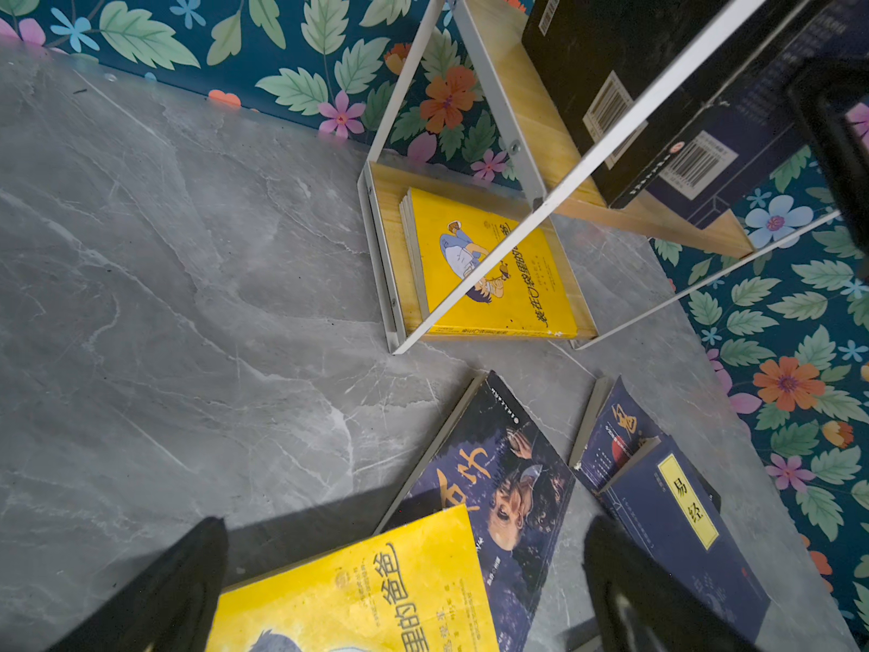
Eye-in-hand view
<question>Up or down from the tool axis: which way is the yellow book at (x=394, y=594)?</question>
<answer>Down.</answer>
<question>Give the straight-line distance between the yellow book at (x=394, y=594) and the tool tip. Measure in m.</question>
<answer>About 0.188 metres.</answer>
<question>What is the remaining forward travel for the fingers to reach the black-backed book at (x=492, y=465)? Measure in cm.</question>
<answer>About 18.6 centimetres.</answer>
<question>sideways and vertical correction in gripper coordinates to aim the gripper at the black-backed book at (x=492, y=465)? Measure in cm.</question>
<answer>Right 8.0 centimetres, then down 16.7 centimetres.</answer>
